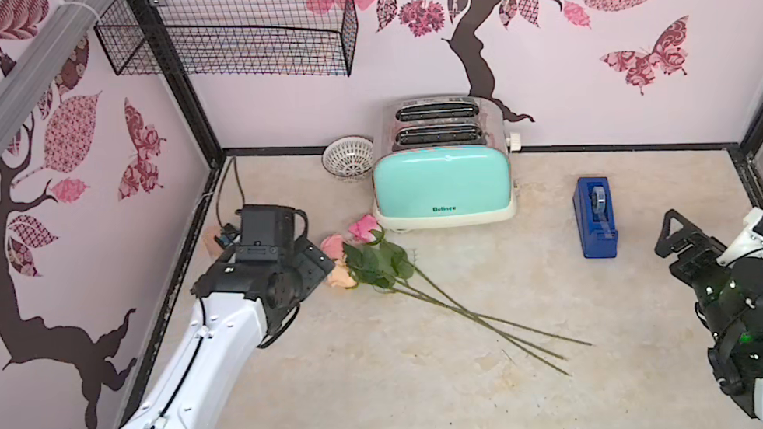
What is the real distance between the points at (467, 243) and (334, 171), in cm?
32.0
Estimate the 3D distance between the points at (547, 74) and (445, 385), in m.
0.642
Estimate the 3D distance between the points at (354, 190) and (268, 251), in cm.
51.4
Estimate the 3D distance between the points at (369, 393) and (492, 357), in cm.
20.8
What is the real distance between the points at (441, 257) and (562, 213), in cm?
26.2
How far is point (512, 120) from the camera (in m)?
1.228
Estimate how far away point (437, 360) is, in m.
0.929
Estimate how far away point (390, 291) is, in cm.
99.5
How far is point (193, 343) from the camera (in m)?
0.511
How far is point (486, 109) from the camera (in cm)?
104.4
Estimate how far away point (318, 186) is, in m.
1.181
